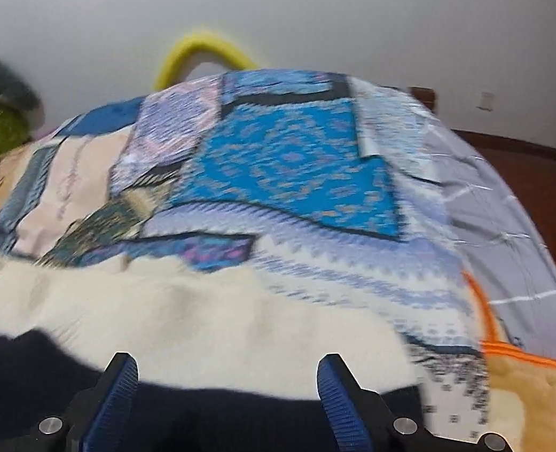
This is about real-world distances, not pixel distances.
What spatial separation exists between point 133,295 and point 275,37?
126.5 centimetres

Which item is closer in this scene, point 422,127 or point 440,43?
point 422,127

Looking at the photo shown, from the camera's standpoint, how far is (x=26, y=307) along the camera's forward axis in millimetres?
220

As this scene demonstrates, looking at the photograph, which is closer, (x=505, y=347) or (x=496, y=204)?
(x=505, y=347)

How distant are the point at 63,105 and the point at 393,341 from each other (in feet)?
5.645

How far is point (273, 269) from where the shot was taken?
0.900ft

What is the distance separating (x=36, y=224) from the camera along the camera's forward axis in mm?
441

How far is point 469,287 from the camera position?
29.7 centimetres

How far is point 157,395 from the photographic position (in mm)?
169

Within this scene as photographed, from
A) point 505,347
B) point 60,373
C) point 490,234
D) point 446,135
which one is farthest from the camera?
point 446,135

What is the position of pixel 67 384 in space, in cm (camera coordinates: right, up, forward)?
(-13.6, -10.0, 16.3)

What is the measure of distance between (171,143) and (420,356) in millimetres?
462

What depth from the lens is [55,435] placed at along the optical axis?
0.176 feet

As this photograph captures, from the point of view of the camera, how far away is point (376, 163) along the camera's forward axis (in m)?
0.385

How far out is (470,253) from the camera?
346mm

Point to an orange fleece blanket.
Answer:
(524,438)

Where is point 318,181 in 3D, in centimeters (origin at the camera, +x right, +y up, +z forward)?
(4.8, 5.3, 38.8)

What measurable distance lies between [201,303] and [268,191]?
6.77 inches
